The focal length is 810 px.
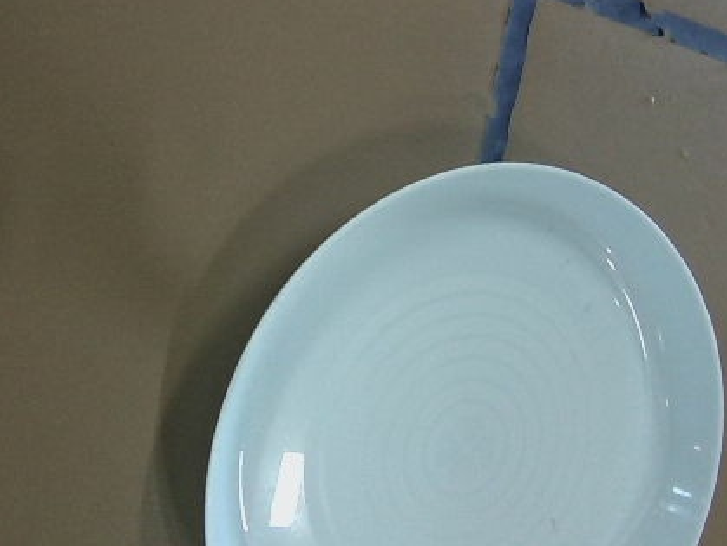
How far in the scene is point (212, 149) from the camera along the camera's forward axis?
0.223 m

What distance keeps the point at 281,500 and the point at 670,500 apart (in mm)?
152

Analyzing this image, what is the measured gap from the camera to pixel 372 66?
0.242 metres

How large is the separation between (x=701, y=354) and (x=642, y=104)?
91 millimetres

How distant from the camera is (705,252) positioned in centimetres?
31.6

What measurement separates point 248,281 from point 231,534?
7.3 cm

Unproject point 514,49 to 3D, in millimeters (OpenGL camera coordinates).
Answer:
(49, 73, -265)

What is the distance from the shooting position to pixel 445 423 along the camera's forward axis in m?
0.270

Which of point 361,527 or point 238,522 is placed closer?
point 238,522

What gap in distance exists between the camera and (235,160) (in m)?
0.227

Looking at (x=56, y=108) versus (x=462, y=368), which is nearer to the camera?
(x=56, y=108)

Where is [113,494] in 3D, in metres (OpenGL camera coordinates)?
(-0.070, -0.062, -0.225)

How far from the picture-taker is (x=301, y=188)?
9.35 inches

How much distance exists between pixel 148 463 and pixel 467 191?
4.84 inches

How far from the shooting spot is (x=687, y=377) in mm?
303

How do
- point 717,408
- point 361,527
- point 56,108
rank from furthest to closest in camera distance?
point 717,408 > point 361,527 > point 56,108

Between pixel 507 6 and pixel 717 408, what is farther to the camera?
pixel 717 408

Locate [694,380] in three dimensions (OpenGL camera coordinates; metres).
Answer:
(0.118, -0.038, -0.302)

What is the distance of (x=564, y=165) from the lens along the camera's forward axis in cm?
28.0

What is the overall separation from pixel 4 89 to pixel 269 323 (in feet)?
0.303

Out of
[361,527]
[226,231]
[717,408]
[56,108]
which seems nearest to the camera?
[56,108]

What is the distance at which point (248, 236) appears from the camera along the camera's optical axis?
0.762 ft

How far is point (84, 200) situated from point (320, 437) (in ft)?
0.331
